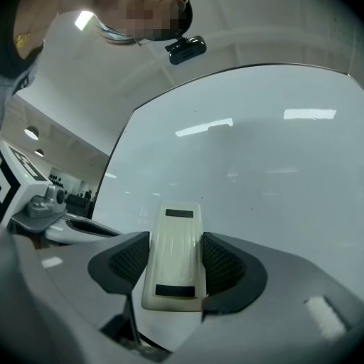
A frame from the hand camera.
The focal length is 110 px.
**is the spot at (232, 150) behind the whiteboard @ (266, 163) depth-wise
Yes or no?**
yes

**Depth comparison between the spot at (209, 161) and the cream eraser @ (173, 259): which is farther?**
The spot at (209, 161), I'd say.

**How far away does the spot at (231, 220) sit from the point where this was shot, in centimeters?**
Roughly 16 centimeters from the viewpoint.

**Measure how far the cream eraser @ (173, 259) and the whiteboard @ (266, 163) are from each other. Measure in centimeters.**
Straight line: 20 centimeters.

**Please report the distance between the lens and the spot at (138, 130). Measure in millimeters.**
I'd estimate 415 millimeters.

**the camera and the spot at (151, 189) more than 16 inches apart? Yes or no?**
no

